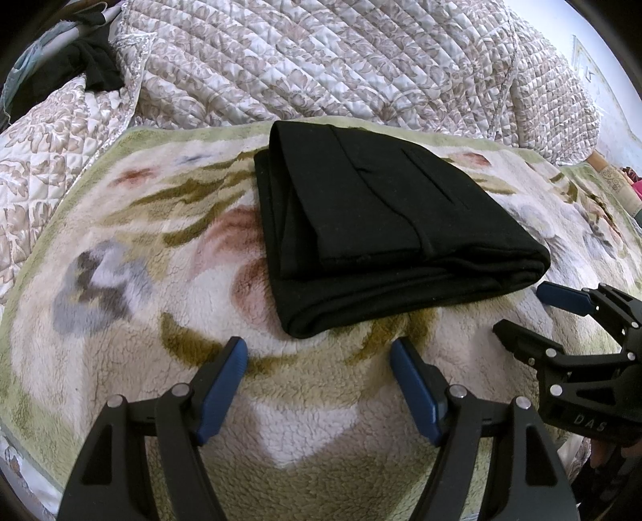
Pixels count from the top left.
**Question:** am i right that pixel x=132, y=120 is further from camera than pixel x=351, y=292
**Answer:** yep

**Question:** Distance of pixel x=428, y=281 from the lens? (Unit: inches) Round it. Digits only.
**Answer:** 5

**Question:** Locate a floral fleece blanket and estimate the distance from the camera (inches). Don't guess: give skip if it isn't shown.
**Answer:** x=133, y=280, 5 inches

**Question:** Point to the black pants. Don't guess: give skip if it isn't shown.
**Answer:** x=372, y=224

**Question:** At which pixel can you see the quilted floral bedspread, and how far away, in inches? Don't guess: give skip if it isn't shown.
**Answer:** x=341, y=64, 12 inches

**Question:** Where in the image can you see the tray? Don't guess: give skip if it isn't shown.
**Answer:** skip

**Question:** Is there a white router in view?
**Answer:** nope

